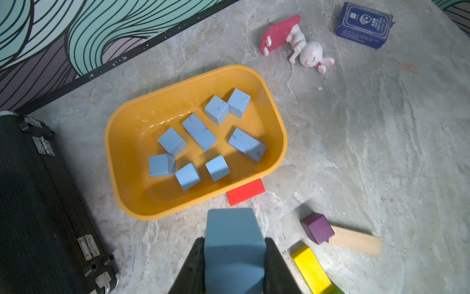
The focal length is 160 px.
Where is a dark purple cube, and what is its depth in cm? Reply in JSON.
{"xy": [315, 225], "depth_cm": 23.7}
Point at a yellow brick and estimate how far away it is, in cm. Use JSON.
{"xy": [306, 260], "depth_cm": 24.2}
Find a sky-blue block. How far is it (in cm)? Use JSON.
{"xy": [234, 242], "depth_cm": 8.3}
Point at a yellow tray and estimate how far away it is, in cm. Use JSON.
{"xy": [149, 197], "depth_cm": 27.3}
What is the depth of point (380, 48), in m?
0.327
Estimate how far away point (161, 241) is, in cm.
26.8
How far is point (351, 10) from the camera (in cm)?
32.3
